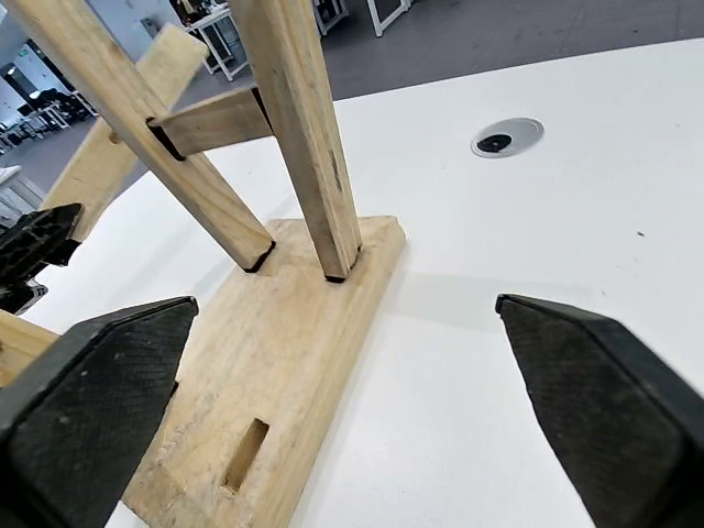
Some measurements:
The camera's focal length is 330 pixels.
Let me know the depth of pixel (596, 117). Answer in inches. 11.1
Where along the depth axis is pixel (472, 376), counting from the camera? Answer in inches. 7.3
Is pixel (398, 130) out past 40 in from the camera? No.
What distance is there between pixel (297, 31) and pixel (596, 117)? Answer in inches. 10.7
